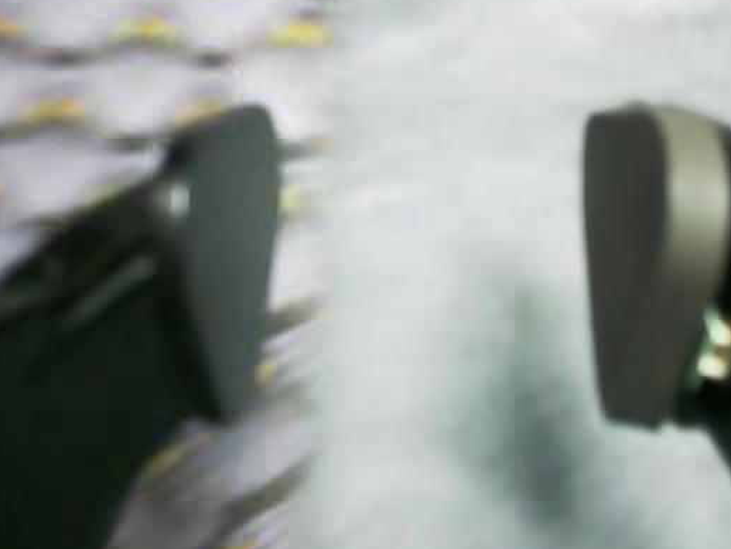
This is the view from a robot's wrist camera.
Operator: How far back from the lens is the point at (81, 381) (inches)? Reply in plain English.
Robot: Relative to the camera, the point at (81, 381) sits at a depth of 3.2 in.
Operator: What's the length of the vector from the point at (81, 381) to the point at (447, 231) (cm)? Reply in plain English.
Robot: The segment joining the point at (81, 381) and the point at (447, 231) has a length of 10.6 cm.
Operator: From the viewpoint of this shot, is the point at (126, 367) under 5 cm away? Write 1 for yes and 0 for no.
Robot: 0
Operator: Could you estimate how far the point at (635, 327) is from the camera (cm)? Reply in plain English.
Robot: From the viewpoint of this photo, the point at (635, 327) is 9.0 cm away.
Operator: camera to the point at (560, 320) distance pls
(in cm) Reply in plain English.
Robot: The point at (560, 320) is at a depth of 16.9 cm.
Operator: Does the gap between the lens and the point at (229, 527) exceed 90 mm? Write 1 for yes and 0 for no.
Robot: 1
